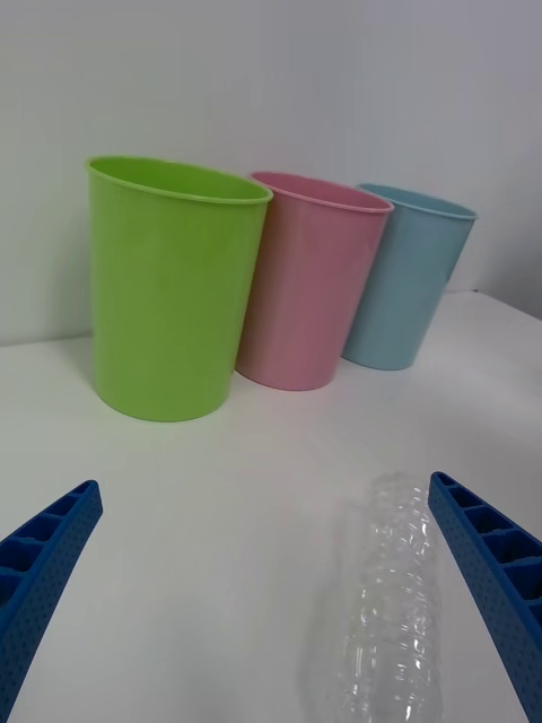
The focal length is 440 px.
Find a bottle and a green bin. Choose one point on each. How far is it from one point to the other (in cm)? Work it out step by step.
Bottle: at (390, 610), depth ≈ 29.1 cm
Green bin: at (169, 287), depth ≈ 37.4 cm
Offset across the image ≈ 28.0 cm
Depth offset = 37.4 - 29.1 = 8.3 cm
Total distance = sqrt(offset across the image^2 + depth offset^2) = sqrt(28.0^2 + 8.3^2) = 29.2 cm
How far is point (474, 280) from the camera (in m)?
1.03
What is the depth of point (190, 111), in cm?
49.2
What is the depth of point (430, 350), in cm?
72.5
